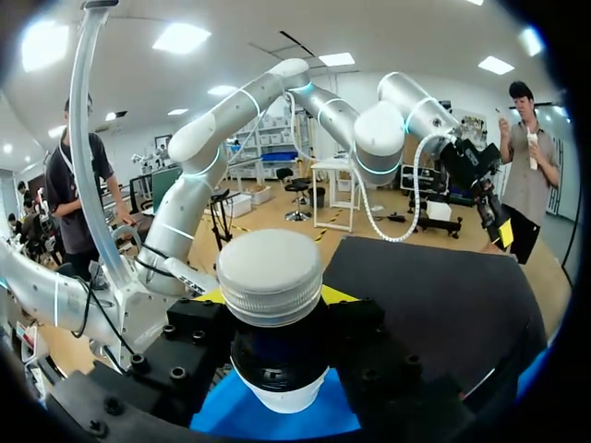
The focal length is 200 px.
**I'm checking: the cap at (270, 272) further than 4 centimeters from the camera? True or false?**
true

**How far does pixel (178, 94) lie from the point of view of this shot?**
323.6 centimeters

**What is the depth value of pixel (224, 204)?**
273.6 centimeters

